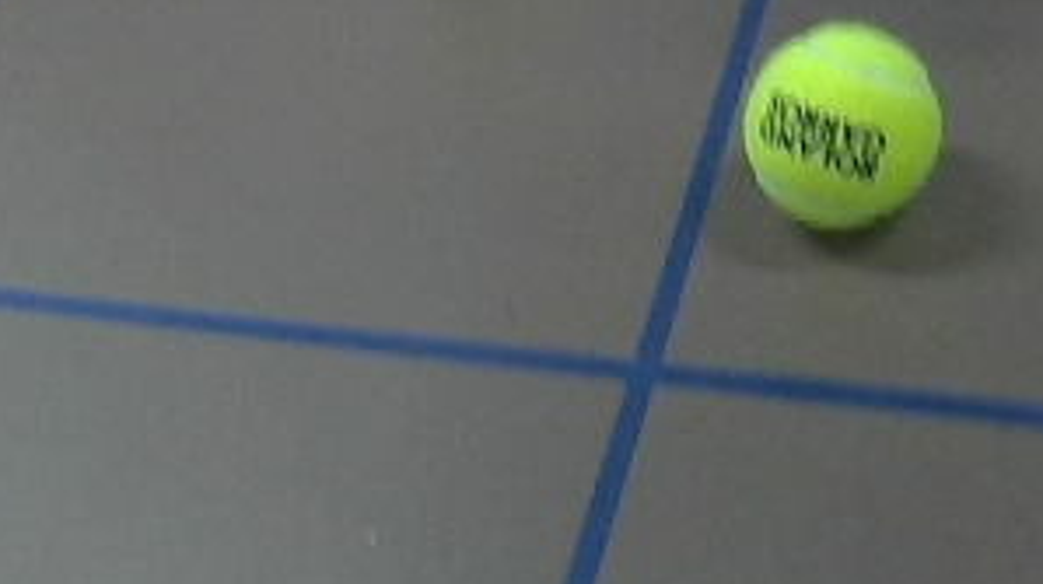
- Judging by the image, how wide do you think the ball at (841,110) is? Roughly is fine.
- The breadth of the ball at (841,110) is about 7 cm.
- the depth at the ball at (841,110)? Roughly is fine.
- Along the camera's viewing axis, the ball at (841,110) is 56 cm out.
